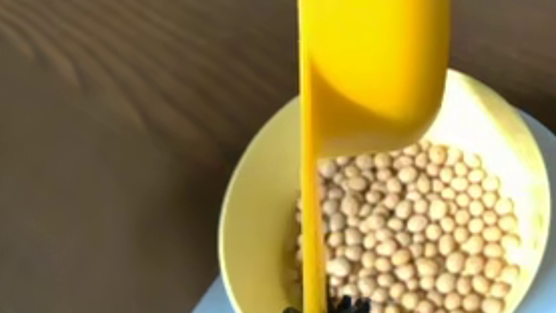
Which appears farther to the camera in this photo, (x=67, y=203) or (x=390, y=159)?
(x=67, y=203)

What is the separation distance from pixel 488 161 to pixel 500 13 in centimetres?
12.5

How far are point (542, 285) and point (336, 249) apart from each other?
0.256ft

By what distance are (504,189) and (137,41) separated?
0.285 meters

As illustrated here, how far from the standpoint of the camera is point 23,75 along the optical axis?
1.576 ft

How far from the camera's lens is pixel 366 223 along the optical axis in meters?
0.259

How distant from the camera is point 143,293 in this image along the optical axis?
13.86 inches

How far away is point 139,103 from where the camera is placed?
16.46 inches

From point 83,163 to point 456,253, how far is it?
0.846ft

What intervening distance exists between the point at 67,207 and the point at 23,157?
62 millimetres

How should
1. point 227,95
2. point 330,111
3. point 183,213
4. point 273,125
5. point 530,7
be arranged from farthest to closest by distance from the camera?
point 227,95
point 183,213
point 530,7
point 273,125
point 330,111

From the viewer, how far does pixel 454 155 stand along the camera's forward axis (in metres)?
0.258

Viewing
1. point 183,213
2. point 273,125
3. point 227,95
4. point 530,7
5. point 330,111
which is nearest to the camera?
point 330,111

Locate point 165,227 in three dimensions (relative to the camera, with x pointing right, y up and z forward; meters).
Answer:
(-0.062, -0.039, 0.365)

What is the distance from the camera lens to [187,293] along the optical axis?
34.1 cm

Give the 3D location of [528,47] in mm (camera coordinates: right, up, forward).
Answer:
(127, 55, 323)

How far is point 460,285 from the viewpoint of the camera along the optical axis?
238 mm

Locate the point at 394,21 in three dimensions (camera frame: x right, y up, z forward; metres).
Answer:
(0.022, 0.026, 0.123)

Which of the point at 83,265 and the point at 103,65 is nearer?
the point at 83,265

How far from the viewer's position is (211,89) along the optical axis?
39.8cm

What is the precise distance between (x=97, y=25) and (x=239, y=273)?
0.953 feet

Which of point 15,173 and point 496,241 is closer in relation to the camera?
point 496,241

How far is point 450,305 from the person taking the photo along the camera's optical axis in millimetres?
237
